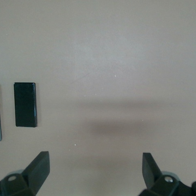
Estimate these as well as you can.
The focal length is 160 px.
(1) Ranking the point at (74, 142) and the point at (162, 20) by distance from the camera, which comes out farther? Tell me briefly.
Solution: The point at (74, 142), I'd say.
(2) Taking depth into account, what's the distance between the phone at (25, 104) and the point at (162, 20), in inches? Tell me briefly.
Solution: Close to 21.0 inches.
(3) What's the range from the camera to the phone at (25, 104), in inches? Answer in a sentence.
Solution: The camera is 22.0 inches from the phone at (25, 104).
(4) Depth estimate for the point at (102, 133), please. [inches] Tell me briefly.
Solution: 22.0 inches from the camera.
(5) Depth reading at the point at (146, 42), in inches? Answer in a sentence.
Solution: It's 19.9 inches away.
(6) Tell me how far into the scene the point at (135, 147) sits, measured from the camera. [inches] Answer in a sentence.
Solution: It's about 21.9 inches away.
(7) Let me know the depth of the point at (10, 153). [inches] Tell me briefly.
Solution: Roughly 23.5 inches.
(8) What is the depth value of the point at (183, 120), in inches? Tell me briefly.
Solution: Approximately 20.9 inches.
